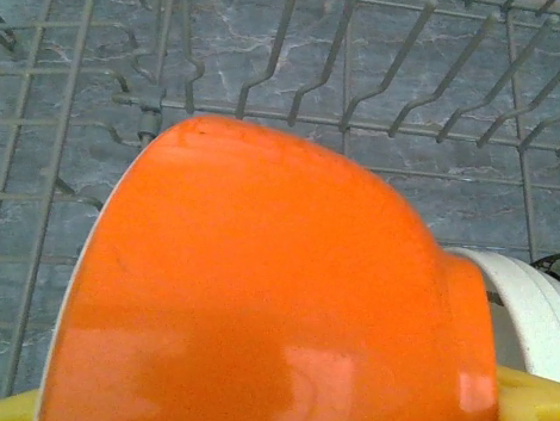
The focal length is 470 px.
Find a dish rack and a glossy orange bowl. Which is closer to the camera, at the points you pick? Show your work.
Dish rack: at (487, 66), depth ≈ 33.9 cm
Glossy orange bowl: at (271, 334), depth ≈ 6.4 cm
Depths: 6.4 < 33.9
Closer: glossy orange bowl
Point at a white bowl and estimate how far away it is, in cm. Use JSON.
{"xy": [551, 336], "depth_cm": 14.9}
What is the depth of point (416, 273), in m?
0.076
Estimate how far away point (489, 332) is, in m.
0.078
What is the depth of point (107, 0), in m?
0.308
